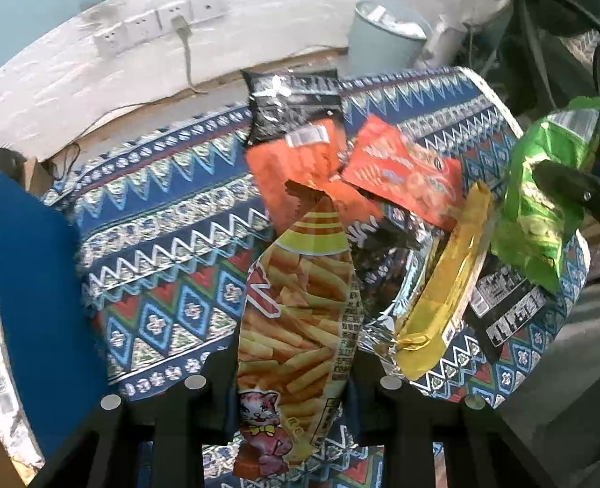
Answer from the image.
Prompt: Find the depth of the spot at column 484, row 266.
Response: Approximately 0.245 metres.

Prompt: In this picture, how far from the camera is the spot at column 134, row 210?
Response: Approximately 0.234 metres.

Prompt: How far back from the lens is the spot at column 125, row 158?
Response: Approximately 0.244 metres.

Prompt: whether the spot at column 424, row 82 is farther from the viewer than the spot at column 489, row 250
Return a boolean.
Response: True

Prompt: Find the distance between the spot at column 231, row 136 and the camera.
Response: Approximately 0.273 metres.

